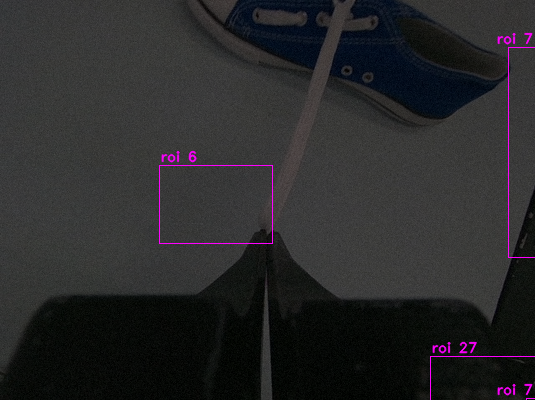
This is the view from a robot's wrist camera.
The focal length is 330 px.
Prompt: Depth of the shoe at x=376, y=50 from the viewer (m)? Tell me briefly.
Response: About 0.236 metres from the camera.

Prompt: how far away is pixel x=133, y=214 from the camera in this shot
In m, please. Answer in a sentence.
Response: I'd estimate 0.289 metres.

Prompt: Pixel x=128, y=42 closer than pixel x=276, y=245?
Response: nope

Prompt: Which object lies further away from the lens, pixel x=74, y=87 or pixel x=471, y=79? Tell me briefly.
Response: pixel x=74, y=87

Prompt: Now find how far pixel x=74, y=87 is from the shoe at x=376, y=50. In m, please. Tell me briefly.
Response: Around 0.256 metres, point to point.

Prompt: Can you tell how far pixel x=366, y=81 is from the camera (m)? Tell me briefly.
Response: 0.256 metres, roughly.

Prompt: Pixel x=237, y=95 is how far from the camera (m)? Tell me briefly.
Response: Somewhere near 0.291 metres.

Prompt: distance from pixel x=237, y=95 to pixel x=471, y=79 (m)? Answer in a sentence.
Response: I'd say 0.181 metres.

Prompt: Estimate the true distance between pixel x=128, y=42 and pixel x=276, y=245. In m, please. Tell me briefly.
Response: Straight line: 0.261 metres.

